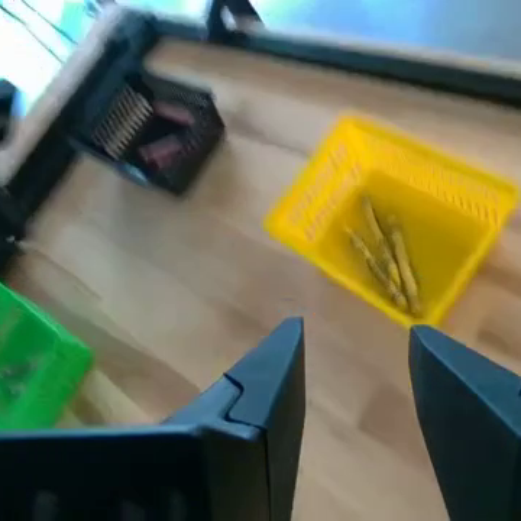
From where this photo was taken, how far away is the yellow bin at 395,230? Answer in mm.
366
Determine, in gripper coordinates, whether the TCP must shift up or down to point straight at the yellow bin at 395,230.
down
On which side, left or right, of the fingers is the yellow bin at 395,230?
right
